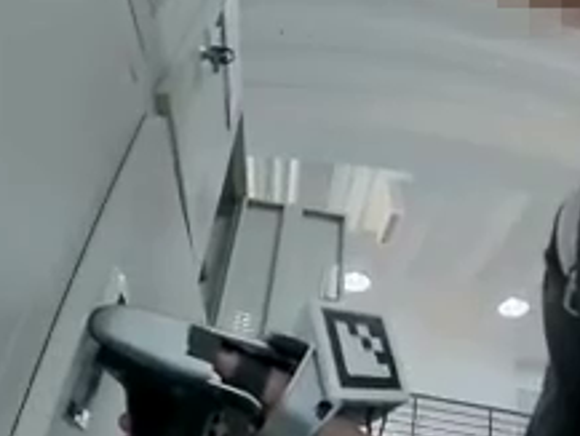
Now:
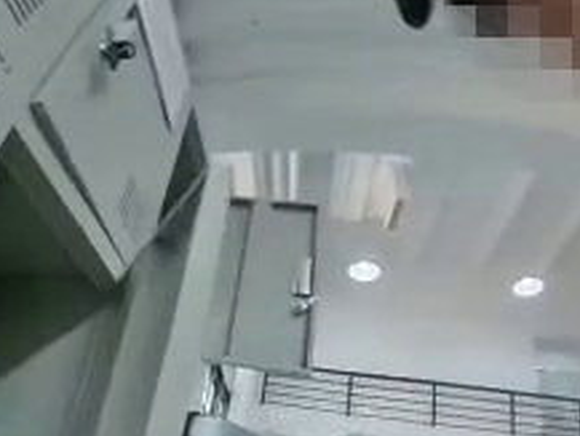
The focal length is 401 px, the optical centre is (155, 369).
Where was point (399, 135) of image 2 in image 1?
[398, 149]
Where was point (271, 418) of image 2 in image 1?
hidden
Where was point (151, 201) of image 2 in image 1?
[212, 199]
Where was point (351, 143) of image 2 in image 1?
[352, 155]
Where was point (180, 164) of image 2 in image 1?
[231, 164]
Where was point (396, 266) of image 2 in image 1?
[386, 278]
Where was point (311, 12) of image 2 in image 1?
[336, 28]
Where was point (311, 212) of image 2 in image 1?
[337, 223]
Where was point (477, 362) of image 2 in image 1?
[458, 377]
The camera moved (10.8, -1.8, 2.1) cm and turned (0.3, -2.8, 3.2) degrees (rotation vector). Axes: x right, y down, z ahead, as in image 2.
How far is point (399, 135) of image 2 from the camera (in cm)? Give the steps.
Match in image 1: (398, 149)
Lens distortion: too large to triangulate
Estimated depth ≈ 138.0 cm
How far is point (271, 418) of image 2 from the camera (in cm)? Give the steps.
Match in image 1: hidden, so can't triangulate
Estimated depth ≈ 597.6 cm
